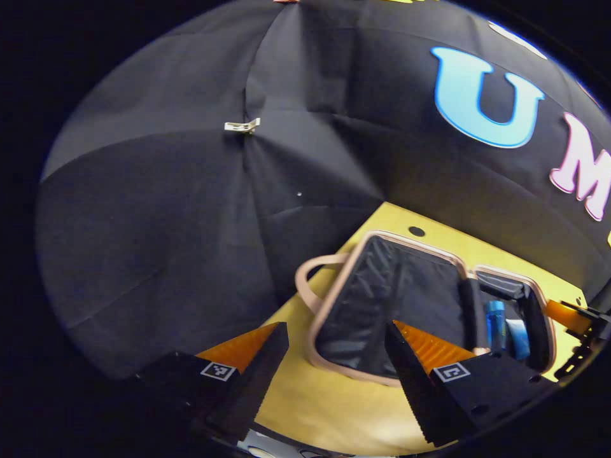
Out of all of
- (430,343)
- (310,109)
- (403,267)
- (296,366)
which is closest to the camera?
(430,343)

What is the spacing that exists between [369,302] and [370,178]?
0.507 metres

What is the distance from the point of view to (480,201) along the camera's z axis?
1.452 feet

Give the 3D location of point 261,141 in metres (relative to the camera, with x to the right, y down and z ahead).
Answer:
(-0.135, -0.277, 0.529)

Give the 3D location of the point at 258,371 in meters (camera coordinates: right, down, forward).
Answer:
(-0.028, 0.080, 0.078)

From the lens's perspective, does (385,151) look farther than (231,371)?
Yes

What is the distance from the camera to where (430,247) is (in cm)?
37.0

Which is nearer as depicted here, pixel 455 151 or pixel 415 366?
pixel 415 366

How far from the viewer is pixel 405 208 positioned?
2.134 feet

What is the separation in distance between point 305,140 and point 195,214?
0.396 m

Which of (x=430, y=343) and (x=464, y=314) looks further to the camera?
(x=464, y=314)

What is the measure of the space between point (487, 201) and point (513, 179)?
0.124m

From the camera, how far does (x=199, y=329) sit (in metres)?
0.583

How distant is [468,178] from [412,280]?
0.394 m

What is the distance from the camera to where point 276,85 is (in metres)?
0.461

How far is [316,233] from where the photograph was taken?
2.527 feet

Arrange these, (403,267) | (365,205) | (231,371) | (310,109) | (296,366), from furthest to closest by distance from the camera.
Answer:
(365,205) > (310,109) > (403,267) > (296,366) > (231,371)

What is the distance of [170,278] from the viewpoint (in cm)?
49.8

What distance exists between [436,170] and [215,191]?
0.614 meters

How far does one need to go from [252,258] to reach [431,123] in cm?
67.4

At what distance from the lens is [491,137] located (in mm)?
296

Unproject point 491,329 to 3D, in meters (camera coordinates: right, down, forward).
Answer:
(0.326, 0.214, 0.213)

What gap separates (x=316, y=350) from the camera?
0.193m
